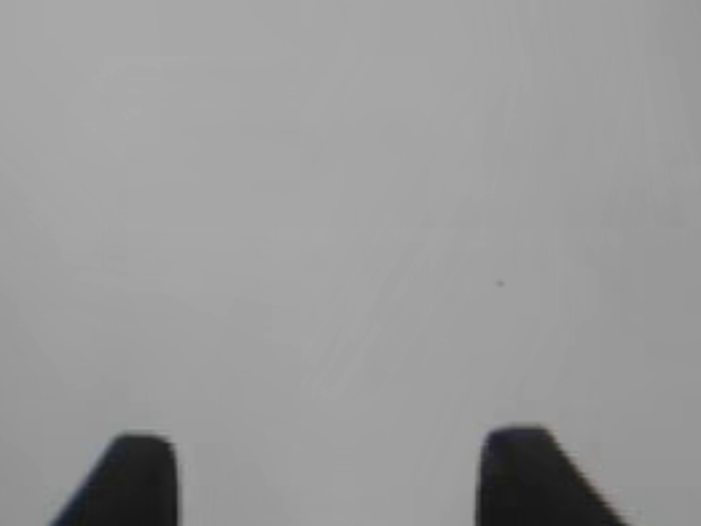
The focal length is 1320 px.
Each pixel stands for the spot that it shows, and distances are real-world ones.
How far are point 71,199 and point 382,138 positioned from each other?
11.5 centimetres

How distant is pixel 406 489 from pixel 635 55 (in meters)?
0.218

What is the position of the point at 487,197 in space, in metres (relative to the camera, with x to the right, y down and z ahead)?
(0.049, -0.023, 0.470)

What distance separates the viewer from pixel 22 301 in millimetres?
424

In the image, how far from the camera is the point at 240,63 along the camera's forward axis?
1.637ft

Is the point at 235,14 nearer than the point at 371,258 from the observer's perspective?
No

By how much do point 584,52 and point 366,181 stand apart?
4.55 inches

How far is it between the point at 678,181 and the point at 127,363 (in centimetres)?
21.0

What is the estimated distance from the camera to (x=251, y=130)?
0.478 metres

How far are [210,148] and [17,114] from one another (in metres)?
0.072

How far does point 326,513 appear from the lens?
0.390 m

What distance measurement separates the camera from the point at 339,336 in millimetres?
427

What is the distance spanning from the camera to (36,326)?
0.419 metres

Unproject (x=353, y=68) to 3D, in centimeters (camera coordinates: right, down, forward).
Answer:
(0.1, -7.5, 50.4)

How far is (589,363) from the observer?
1.414ft

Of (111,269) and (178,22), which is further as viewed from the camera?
(178,22)

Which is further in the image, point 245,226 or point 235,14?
point 235,14

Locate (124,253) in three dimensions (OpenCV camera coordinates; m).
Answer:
(-0.075, -0.003, 0.439)

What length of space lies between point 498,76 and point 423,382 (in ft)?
0.475

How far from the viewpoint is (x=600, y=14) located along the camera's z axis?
0.536 metres

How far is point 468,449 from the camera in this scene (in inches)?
16.04
